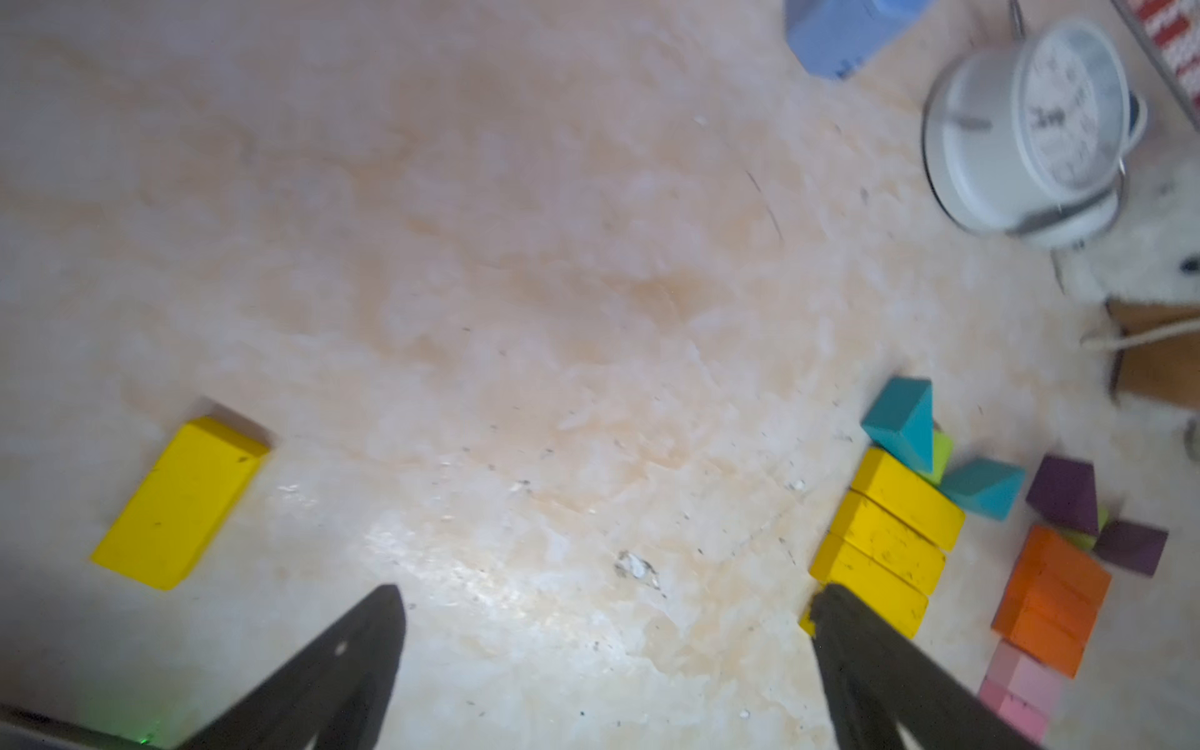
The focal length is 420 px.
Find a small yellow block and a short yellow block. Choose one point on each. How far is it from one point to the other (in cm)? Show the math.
Small yellow block: at (164, 529), depth ≈ 17.3 cm
Short yellow block: at (869, 527), depth ≈ 27.6 cm
Difference across the image ≈ 35.5 cm
Depth difference = 27.6 − 17.3 = 10.3 cm
Total distance = √(difference across the image² + depth difference²) = √(35.5² + 10.3²) = 37.0 cm
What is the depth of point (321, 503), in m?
0.202
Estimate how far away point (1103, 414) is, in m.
0.360
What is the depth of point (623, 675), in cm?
24.8
